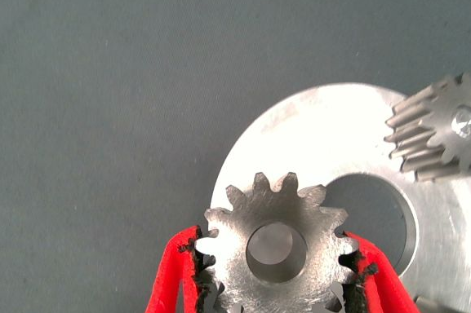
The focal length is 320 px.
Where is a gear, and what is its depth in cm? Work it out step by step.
Position in the image: (277, 291)
Endpoints: (212, 279), (334, 233)
Size in the image = sqrt((334 - 212)^2 + (279 - 233)^2) = 130 px
Physical size ≈ 3.3 cm
Distance = focal length * physical size / size in the image = 320 * 3.3 / 130 = 8.1 cm
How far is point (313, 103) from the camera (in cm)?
14.2
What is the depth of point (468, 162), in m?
0.118
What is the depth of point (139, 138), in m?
0.140
